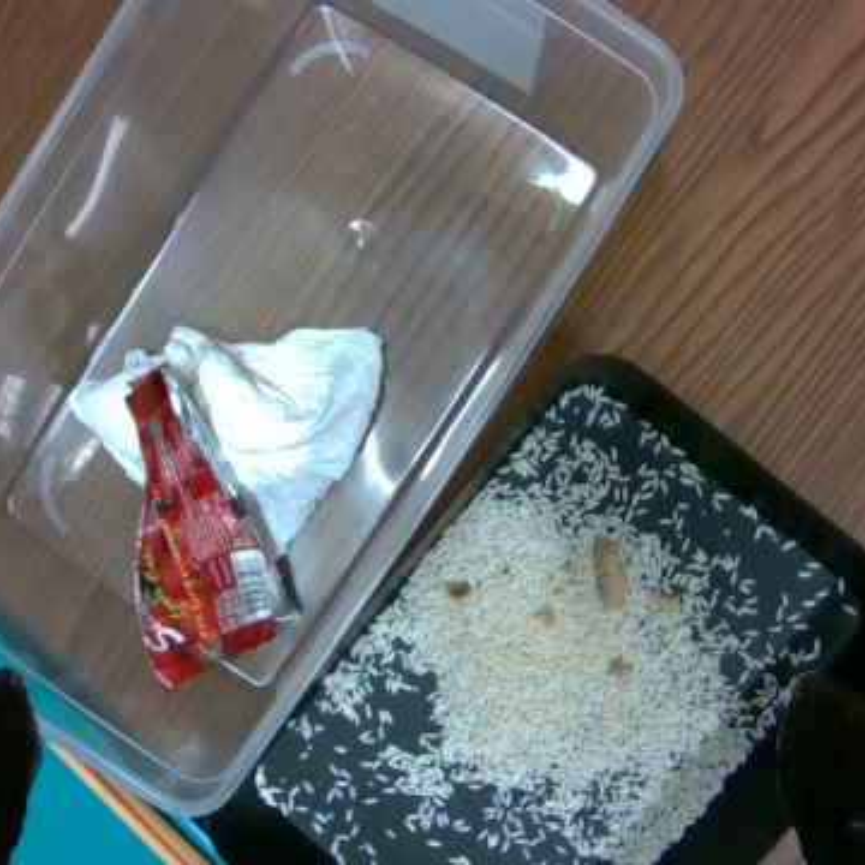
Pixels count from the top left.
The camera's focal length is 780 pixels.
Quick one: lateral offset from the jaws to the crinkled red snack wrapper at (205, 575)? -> 8.8cm left
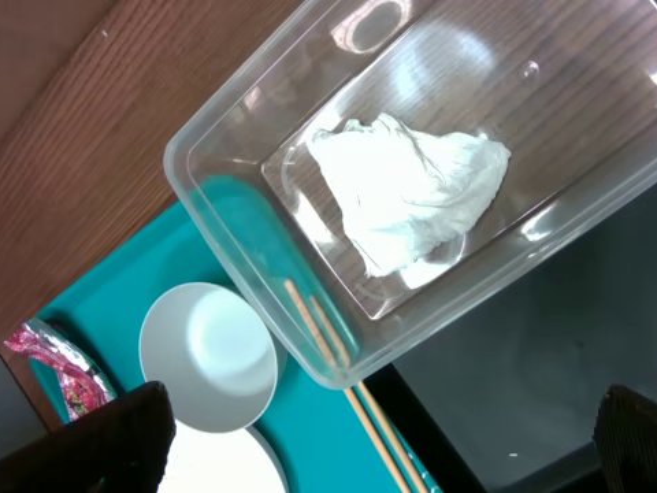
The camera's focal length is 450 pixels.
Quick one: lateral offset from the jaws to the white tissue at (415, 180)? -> 2.1cm right
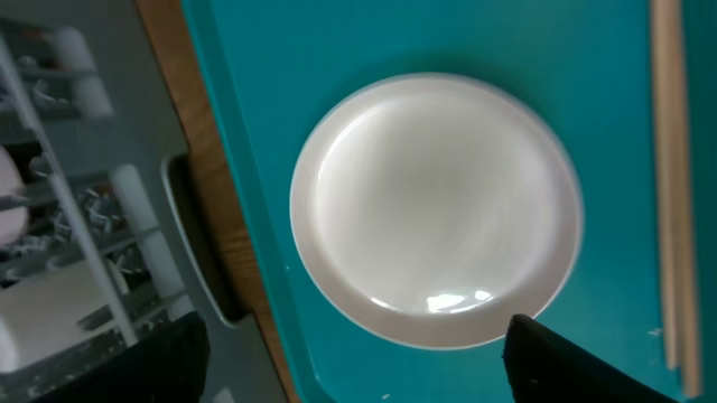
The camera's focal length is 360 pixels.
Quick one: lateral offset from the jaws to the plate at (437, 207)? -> 5.5cm right
